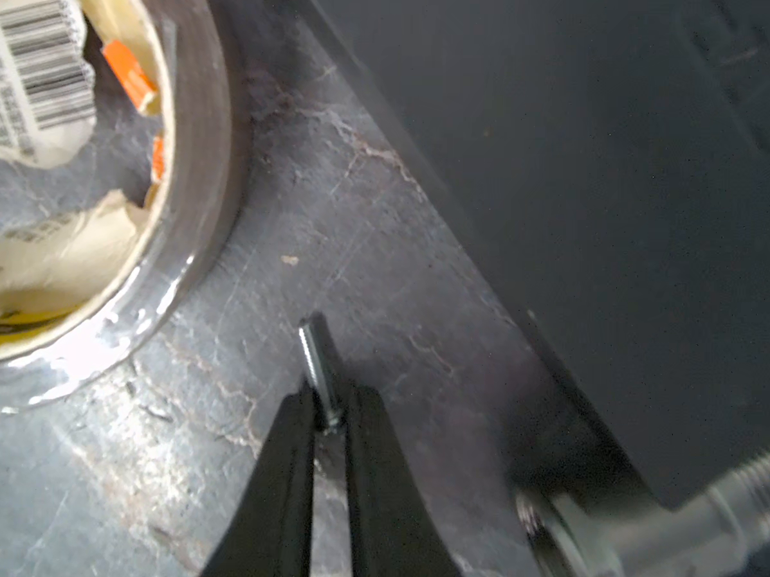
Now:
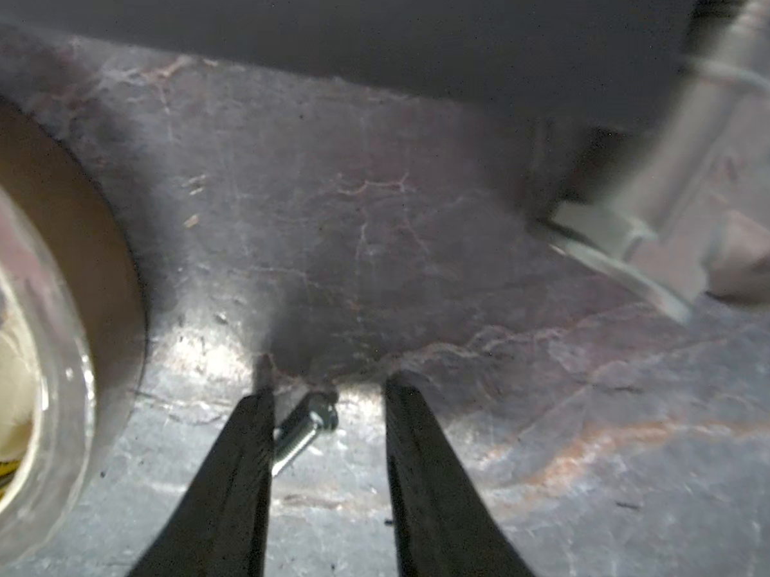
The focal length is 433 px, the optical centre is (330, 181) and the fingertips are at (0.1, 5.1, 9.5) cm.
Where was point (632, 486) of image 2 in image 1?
out of view
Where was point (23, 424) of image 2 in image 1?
[15, 292]
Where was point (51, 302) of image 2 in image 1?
[180, 232]
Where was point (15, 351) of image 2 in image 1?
[74, 233]
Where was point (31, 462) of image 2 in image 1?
[30, 347]
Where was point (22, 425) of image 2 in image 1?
[13, 292]
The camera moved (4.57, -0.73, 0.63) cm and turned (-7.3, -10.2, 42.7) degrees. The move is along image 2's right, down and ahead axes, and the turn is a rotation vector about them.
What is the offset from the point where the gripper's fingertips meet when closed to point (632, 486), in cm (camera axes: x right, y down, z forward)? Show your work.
Match in image 1: out of view, so can't triangulate
Estimated depth ≈ 10.0 cm
Right of the camera ≈ 7.0 cm
Down from the camera ≈ 6.6 cm
From the fingertips = (right, down, depth) − fingertips = (7.0, 6.6, 10.0) − (0.1, 5.1, 9.5) = (6.9, 1.5, 0.5) cm
Between the fingers? no
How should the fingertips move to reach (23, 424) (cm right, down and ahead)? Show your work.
Match in image 1: (15, 292)
Lens distortion: small
With the camera's turn undone = (15, 292) rotated by (7.3, 10.2, -42.7) degrees = (241, 367)
Shift in x = 241 − 23 = 218 px
Pixels from centre = 241 − 330 = -89 px
Depth = (focal length × move right − pixels from centre × move ahead) ÷ shift = (433 × 4.57 − (-89) × 0.63) ÷ 218 = (1978.81 − (-56.07)) ÷ 218 = 2034.88 ÷ 218 = 9.3 cm
Right of the camera ≈ -6.7 cm
Down from the camera ≈ 4.9 cm
From the fingertips = (right, down, depth) − fingertips = (-6.7, 4.9, 9.3) − (0.1, 5.1, 9.5) = (-6.8, -0.2, -0.2) cm
Between the fingers? no
